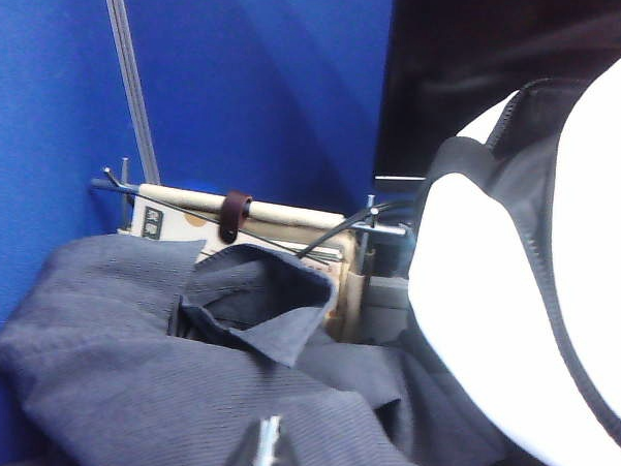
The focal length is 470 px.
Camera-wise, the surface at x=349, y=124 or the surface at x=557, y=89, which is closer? The surface at x=557, y=89.
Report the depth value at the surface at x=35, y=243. 31.0 centimetres.
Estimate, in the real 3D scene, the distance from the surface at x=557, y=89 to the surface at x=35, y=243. 36.6 centimetres.
